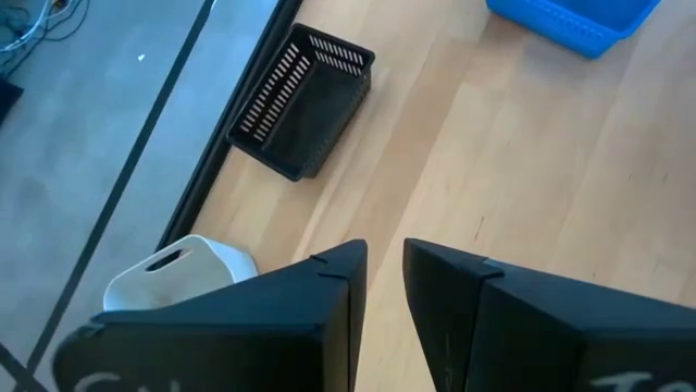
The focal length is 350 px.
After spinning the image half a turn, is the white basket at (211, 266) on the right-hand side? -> yes
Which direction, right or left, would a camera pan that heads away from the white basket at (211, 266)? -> right
